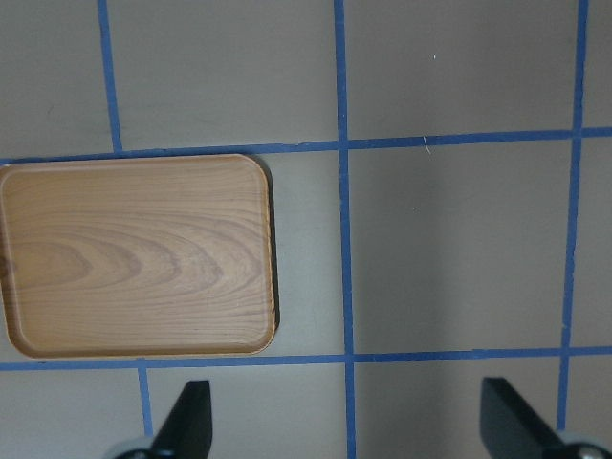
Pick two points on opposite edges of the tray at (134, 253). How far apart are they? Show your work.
Actual size ≈ 22.6 cm
Edge pixels: (134, 159), (142, 356)
Size in the image = √((142 - 134)² + (356 - 159)²) = 197 px
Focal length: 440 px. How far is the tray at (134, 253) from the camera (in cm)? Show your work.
Depth = focal length · actual size / size in the image = 440 · 22.6 / 197 = 50.5 cm
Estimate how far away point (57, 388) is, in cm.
52.9
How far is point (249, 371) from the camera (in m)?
0.517
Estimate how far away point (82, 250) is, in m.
0.499
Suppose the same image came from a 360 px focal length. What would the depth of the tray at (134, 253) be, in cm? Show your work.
Depth = focal length · actual size / size in the image = 360 · 22.6 / 197 = 41.3 cm
